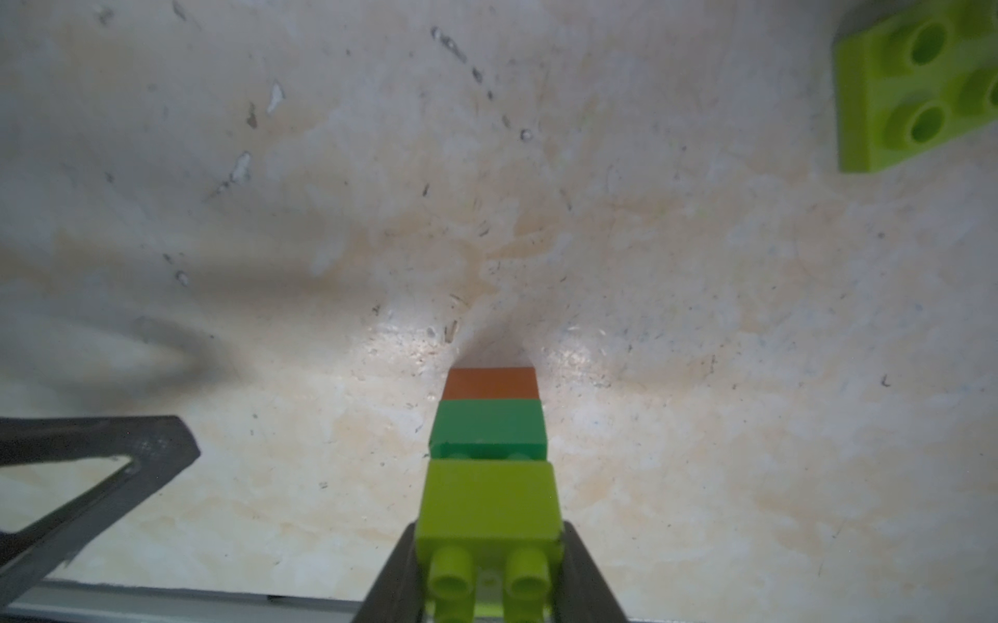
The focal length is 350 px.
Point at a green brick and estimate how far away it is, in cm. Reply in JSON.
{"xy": [480, 429], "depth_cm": 9.0}
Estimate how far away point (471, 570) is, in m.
0.066
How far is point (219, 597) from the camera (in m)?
0.179
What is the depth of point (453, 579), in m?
0.068
